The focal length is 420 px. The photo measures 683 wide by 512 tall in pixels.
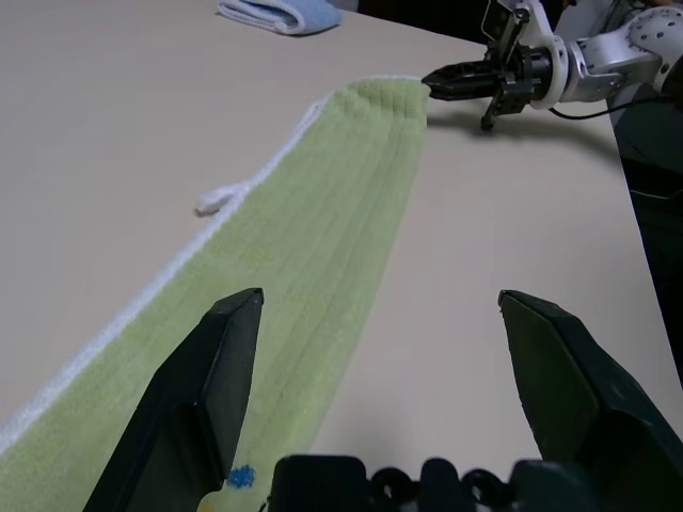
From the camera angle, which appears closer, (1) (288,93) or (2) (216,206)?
(2) (216,206)

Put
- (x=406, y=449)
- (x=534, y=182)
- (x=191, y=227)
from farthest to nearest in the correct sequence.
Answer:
(x=534, y=182), (x=191, y=227), (x=406, y=449)

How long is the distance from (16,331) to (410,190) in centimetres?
27.7

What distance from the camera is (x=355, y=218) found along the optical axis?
0.308 meters

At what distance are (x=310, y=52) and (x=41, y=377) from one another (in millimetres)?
512

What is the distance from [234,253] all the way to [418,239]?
0.131 m

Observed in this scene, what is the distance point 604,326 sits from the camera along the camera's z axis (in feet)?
0.874

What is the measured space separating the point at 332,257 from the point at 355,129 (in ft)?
0.640

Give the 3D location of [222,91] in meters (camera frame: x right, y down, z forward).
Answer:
(-0.123, -0.180, 0.436)

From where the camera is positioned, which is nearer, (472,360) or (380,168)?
(472,360)

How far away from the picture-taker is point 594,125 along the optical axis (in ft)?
1.664

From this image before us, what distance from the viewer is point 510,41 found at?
0.384 metres

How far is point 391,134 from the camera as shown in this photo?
1.359 ft

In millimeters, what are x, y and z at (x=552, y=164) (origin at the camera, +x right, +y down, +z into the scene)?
(215, -100, 422)

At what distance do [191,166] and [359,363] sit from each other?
20.8cm

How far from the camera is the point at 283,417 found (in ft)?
0.611

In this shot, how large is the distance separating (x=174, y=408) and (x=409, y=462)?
0.146 meters

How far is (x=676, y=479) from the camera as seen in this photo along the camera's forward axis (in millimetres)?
60

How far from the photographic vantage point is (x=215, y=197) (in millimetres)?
297

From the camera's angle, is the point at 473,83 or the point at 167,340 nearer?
the point at 167,340

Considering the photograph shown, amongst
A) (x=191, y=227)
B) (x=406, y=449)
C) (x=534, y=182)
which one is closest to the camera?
(x=406, y=449)

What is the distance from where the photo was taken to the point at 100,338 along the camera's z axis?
0.204 meters

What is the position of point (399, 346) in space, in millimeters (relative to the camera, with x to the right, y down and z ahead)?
(33, 46, 233)
